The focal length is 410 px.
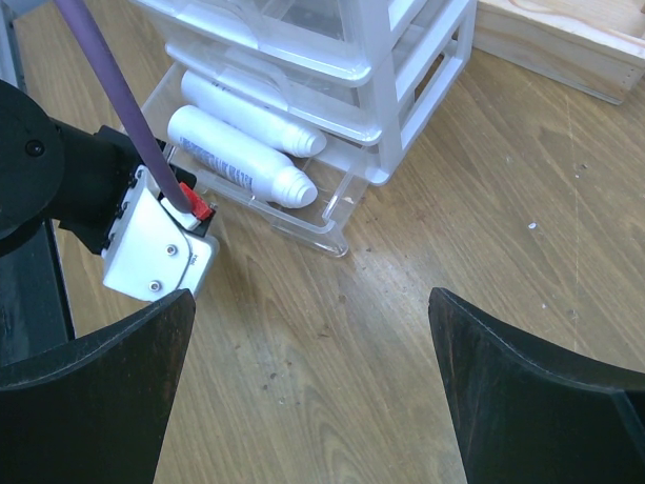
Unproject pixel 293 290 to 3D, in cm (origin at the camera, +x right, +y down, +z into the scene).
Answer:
(-2.5, 4.2, 35.6)

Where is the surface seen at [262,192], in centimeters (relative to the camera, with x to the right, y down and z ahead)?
(-5.1, -4.2, 35.1)

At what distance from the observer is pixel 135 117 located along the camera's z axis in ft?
0.54

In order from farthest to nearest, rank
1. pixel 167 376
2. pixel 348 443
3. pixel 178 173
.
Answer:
pixel 348 443 > pixel 178 173 > pixel 167 376

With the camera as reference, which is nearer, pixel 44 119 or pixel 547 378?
pixel 547 378

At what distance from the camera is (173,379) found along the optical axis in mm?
129

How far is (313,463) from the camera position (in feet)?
1.00

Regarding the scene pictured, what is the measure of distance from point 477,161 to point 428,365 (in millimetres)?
179

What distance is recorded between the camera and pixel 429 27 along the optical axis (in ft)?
1.03

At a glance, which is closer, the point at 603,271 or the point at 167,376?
the point at 167,376

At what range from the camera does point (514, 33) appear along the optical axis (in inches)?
14.05

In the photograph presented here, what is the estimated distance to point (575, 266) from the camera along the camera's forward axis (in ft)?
1.02

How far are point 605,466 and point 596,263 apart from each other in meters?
0.30

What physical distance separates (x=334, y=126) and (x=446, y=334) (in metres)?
0.22

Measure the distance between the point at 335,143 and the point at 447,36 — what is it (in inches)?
5.08

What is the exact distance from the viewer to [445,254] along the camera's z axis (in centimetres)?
33.6

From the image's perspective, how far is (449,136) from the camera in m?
0.37

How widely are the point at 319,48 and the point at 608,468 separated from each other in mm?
254

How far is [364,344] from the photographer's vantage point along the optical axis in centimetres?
32.6

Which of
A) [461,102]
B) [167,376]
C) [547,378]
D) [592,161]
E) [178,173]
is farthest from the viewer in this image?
[461,102]

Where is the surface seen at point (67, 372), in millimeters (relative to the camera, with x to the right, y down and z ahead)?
(-49, 25, 79)

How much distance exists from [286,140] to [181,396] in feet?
0.77

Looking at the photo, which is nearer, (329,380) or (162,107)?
(329,380)
